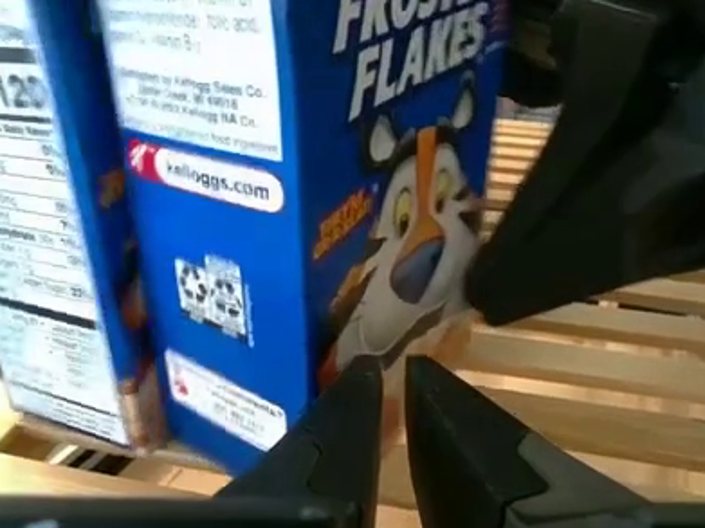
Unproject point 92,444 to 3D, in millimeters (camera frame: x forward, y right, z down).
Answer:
(130, -59, 41)

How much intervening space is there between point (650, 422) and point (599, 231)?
55 mm

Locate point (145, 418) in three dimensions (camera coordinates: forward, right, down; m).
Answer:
(0.125, -0.045, 0.034)

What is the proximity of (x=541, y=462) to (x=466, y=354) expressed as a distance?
0.099 m

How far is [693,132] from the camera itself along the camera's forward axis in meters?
0.125

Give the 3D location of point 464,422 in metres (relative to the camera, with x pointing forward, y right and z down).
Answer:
(0.077, 0.015, 0.021)

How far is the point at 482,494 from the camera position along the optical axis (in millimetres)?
64

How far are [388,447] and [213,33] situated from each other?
0.093m

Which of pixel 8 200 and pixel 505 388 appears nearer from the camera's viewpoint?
pixel 8 200

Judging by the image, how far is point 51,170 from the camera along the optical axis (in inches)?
3.85

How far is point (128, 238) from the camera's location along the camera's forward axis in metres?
0.108

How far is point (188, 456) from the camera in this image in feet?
0.419

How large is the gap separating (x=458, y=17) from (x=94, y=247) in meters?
0.080

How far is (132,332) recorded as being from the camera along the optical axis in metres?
0.115

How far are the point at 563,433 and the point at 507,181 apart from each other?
190 millimetres

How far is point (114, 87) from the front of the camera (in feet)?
0.309

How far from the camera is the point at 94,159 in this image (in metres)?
0.098

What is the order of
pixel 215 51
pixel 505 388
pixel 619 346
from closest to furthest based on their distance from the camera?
pixel 215 51
pixel 505 388
pixel 619 346

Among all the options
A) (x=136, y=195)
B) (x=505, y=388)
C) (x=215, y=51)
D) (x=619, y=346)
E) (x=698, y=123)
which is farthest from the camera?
(x=619, y=346)

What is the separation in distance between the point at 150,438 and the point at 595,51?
0.455 feet

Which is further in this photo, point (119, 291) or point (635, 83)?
point (635, 83)

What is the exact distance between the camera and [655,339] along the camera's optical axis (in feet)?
0.591

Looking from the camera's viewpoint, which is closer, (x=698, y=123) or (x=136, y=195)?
(x=136, y=195)
